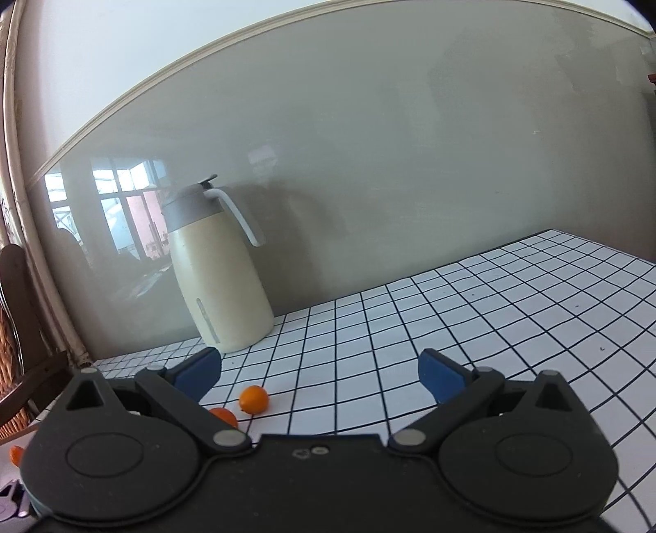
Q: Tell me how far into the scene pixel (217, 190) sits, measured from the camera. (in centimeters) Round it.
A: 43
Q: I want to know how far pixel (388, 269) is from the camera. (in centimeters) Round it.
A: 57
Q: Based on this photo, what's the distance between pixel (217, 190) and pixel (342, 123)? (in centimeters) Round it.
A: 25
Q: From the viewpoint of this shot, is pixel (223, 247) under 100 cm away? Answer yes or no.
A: Yes.
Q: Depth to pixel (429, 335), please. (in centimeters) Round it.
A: 34
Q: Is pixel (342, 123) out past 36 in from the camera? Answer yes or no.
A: No.
